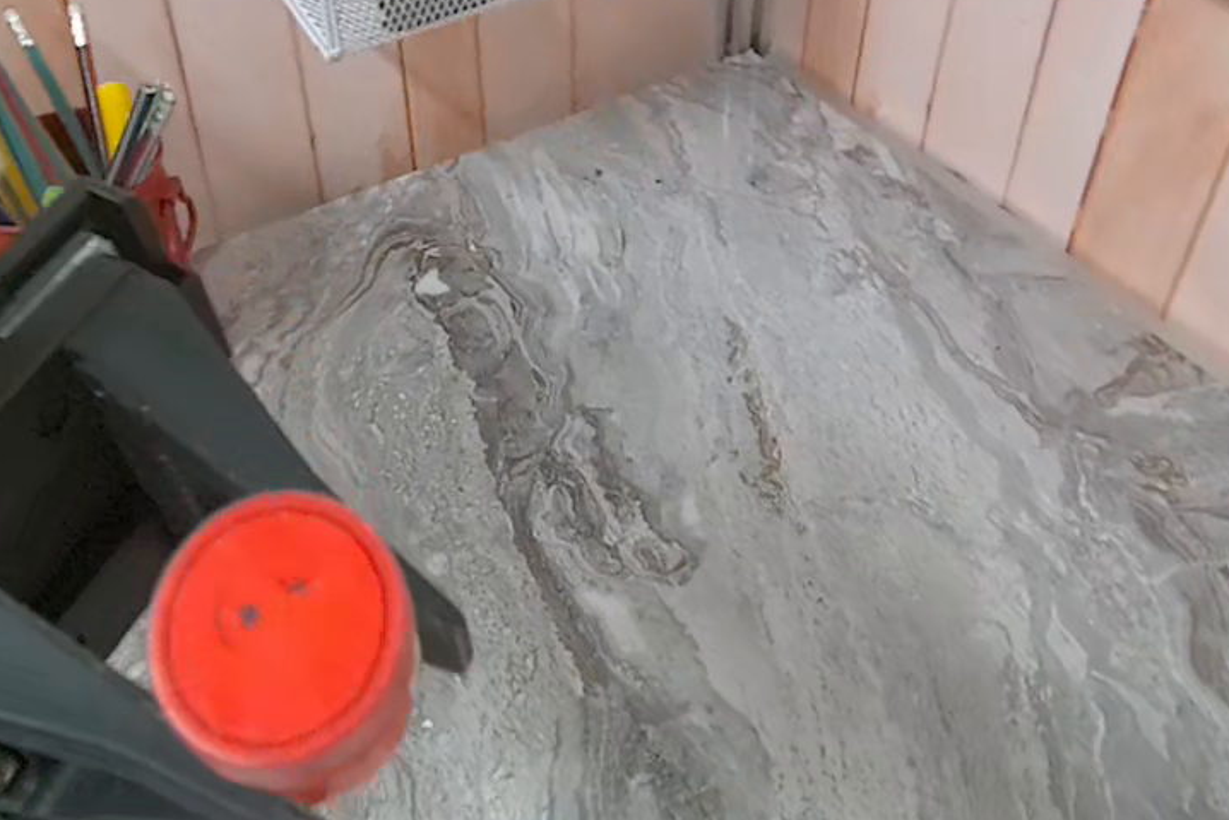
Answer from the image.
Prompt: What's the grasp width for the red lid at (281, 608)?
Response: 3.3 cm

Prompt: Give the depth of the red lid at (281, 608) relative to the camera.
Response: 14.8 cm

